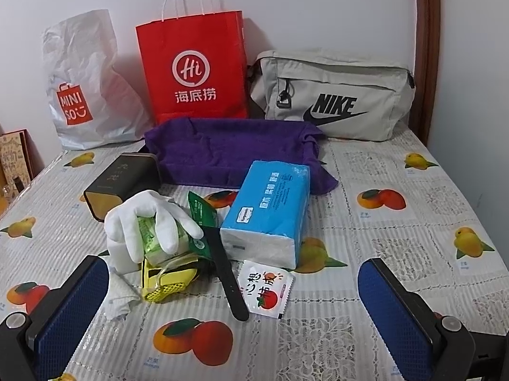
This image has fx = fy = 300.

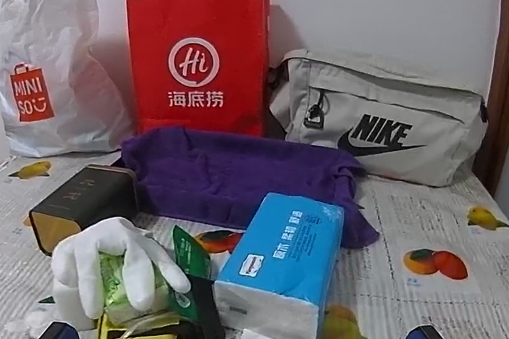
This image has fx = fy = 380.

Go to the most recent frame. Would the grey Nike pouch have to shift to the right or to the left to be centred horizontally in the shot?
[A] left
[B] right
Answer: A
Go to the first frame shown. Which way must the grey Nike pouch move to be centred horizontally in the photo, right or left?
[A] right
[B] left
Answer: B
